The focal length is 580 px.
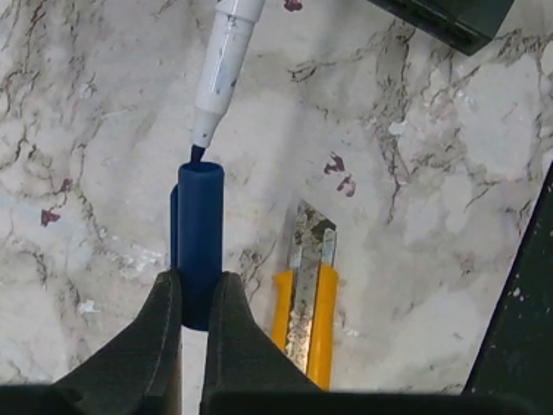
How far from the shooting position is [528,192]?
0.28 m

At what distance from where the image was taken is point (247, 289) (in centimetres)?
26.7

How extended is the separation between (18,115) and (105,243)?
0.242ft

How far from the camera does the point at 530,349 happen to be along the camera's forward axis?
0.900 feet

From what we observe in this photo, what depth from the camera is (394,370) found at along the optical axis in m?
0.27

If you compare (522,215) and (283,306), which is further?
(522,215)

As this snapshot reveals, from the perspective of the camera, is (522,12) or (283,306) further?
(522,12)

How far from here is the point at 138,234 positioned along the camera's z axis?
26.5 centimetres

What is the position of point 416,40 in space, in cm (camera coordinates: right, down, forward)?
(6.5, -7.8, 27.6)

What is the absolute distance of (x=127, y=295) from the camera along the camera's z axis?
26.4cm

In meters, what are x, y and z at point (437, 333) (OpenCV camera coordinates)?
(0.074, 0.058, 0.271)

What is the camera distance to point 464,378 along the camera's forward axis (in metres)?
0.27

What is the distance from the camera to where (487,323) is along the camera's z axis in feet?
0.90

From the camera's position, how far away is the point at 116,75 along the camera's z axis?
0.27 m

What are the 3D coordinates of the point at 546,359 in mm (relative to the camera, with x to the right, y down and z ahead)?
(124, 70, 274)

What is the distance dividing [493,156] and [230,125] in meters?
0.12

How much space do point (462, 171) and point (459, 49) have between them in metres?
0.06

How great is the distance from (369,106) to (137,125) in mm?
109

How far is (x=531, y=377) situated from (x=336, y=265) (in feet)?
0.34

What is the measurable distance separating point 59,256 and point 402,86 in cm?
17.9
